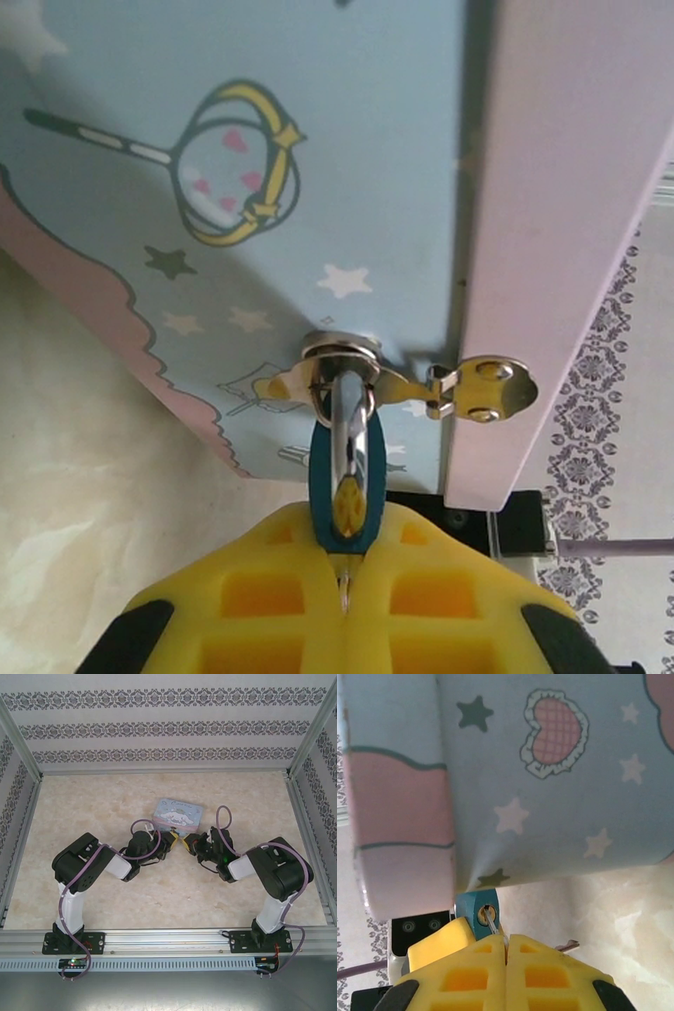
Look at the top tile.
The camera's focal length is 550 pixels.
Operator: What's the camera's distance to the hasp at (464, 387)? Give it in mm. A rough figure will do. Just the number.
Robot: 82
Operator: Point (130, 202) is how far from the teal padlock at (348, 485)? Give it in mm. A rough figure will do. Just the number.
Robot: 42
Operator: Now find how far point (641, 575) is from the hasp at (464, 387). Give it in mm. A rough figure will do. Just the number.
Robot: 622
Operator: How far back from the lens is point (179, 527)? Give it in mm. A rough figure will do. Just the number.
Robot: 167
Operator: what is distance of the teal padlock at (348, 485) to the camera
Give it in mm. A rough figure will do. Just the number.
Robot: 70
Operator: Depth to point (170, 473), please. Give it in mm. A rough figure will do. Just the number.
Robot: 156
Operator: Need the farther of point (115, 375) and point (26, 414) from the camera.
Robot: point (115, 375)
